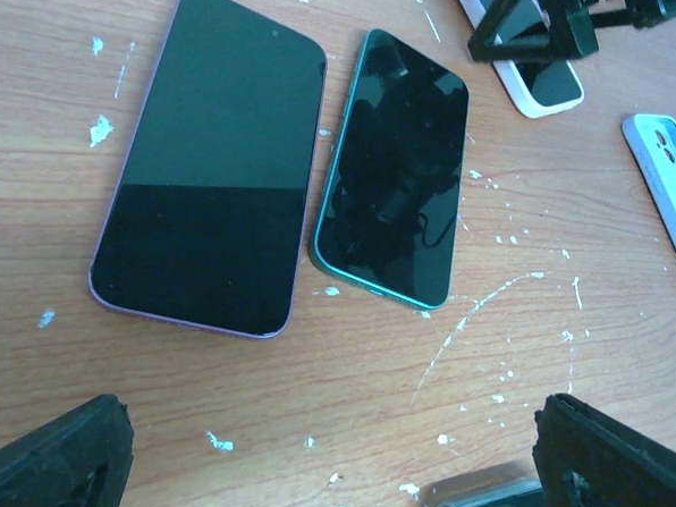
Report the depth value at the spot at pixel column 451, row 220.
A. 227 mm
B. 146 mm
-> A
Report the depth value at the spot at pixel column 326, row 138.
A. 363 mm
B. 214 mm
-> B
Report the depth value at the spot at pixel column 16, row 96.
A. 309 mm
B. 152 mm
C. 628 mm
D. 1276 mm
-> B
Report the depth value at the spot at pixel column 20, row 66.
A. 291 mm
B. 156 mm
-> B
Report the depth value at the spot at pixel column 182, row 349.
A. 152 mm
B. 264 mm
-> A
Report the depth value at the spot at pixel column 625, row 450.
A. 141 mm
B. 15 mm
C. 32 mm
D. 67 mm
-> D
